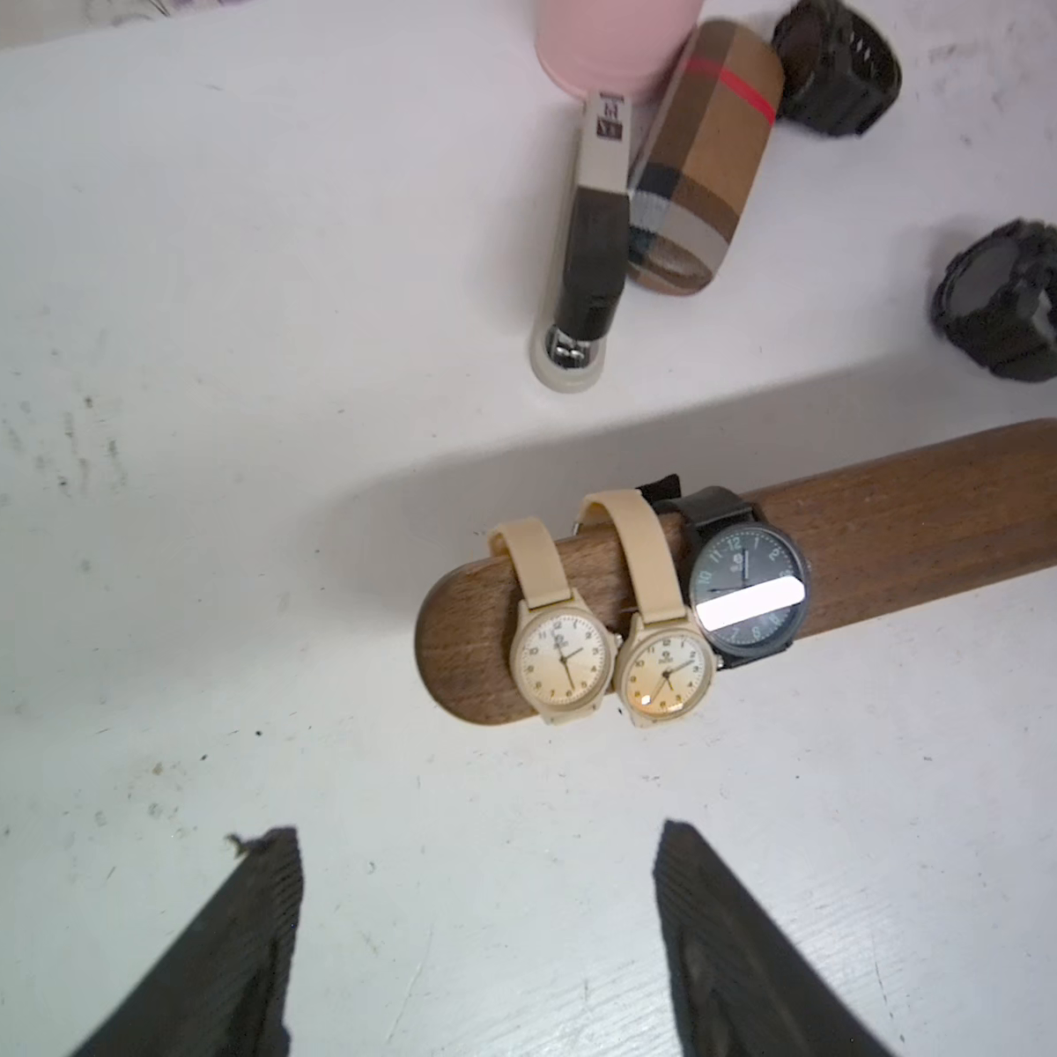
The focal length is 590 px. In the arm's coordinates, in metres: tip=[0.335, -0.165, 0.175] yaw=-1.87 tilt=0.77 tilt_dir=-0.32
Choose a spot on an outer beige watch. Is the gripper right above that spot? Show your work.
Outer beige watch: pixel (561, 644)
Spot straight below the gripper: (475, 768)
Offset right in the picture ≈ 0.025 m
Offset up in the picture ≈ 0.040 m
Picture right, in the arm's axes = (cos(yaw), sin(yaw)) = (cos(-1.87), sin(-1.87)) = (-0.295, -0.956)
Picture up, in the arm's axes = (-sin(yaw), cos(yaw)) = (0.956, -0.295)
Move = offset right × picture right + offset up × picture up = 0.025 × (-0.295, -0.956) + 0.040 × (0.956, -0.295) = (0.031, -0.036) m
New position = tip + move = (0.335, -0.165) + (0.031, -0.036) = (0.366, -0.201) m
Distance to move = √(0.031² + (-0.036)²) = 0.048 m
Lined up (within 0.02 m)? 0.048 ≥ 0.02, so no
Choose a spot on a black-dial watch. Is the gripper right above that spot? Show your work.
Black-dial watch: pixel (750, 578)
Spot straight below the gripper: (475, 768)
Offset right in the picture ≈ 0.085 m
Offset up in the picture ≈ 0.059 m
Picture right, in the arm's axes = (cos(yaw), sin(yaw)) = (cos(-1.87), sin(-1.87)) = (-0.295, -0.956)
Picture up, in the arm's axes = (-sin(yaw), cos(yaw)) = (0.956, -0.295)
Move = offset right × picture right + offset up × picture up = 0.085 × (-0.295, -0.956) + 0.059 × (0.956, -0.295) = (0.031, -0.099) m
New position = tip + move = (0.335, -0.165) + (0.031, -0.099) = (0.366, -0.264) m
Distance to move = √(0.031² + (-0.099)²) = 0.104 m
Lined up (within 0.02 m)? 0.104 ≥ 0.02, so no
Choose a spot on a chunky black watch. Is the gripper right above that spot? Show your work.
Chunky black watch: pixel (1025, 302)
Spot straight below the gripper: (475, 768)
Offset right in the picture ≈ 0.257 m
Offset up in the picture ≈ 0.193 m
Picture right, in the arm's axes = (cos(yaw), sin(yaw)) = (cos(-1.87), sin(-1.87)) = (-0.295, -0.956)
Picture up, in the arm's axes = (-sin(yaw), cos(yaw)) = (0.956, -0.295)
Move = offset right × picture right + offset up × picture up = 0.257 × (-0.295, -0.956) + 0.193 × (0.956, -0.295) = (0.109, -0.303) m
New position = tip + move = (0.335, -0.165) + (0.109, -0.303) = (0.444, -0.468) m
Distance to move = √(0.109² + (-0.303)²) = 0.322 m
Lined up (within 0.02 m)? 0.322 ≥ 0.02, so no
